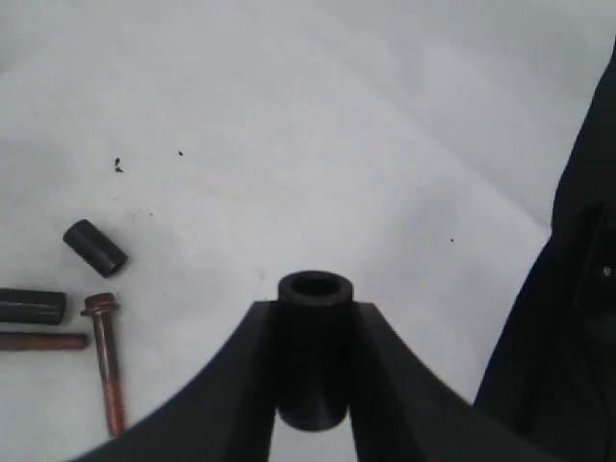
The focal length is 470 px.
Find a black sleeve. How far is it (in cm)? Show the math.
Pixel: (314, 376)
Opposite edges: (314, 271), (314, 431)
Size in the image = 431 − 271 = 160 px
Real size ≈ 3.6 cm
Depth = focal length × real size ÷ size in the image = 470 × 3.6 ÷ 160 = 10.6 cm
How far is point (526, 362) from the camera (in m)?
0.354
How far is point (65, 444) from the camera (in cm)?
24.4
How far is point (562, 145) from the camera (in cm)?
45.4
